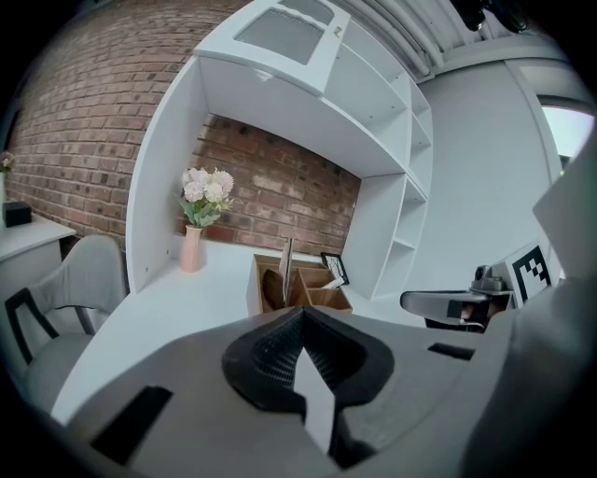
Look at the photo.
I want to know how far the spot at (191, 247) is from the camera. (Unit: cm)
Estimated at 34.0 cm.
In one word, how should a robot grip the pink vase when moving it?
Gently
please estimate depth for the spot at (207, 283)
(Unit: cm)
Its depth is about 33.0 cm.
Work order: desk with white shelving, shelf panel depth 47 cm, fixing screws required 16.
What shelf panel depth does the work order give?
47 cm
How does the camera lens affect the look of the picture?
The wide-angle lens bends straight lines into curves and leaves the corners dark.
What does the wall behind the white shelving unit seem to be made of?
It seems to be made of reddish-brown bricks.
